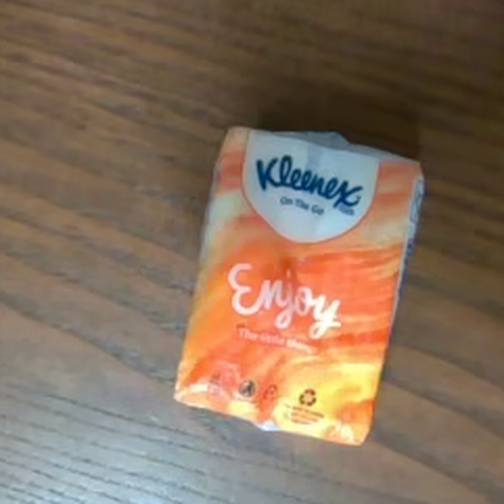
**What does the crinkled packet measure lengthwise?**
7.8cm

**The crinkled packet: how wide?**
5.1cm

**Camera distance of the crinkled packet?**
17.3cm

